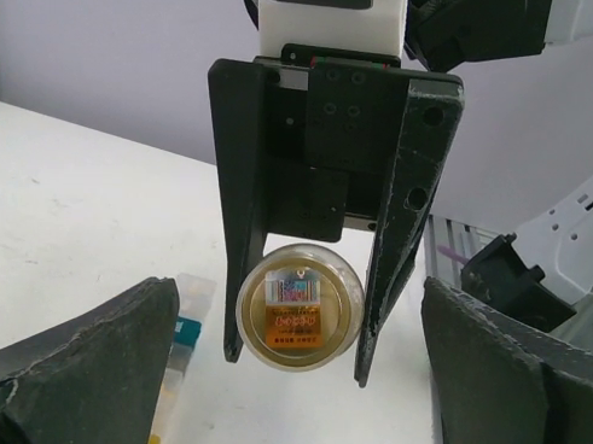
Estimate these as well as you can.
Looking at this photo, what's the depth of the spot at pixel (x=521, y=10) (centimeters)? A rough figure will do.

24

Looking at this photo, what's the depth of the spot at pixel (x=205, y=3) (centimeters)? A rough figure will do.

63

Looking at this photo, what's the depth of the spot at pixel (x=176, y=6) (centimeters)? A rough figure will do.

64

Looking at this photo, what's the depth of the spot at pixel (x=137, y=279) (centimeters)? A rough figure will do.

48

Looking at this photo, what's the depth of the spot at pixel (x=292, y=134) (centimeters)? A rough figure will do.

22

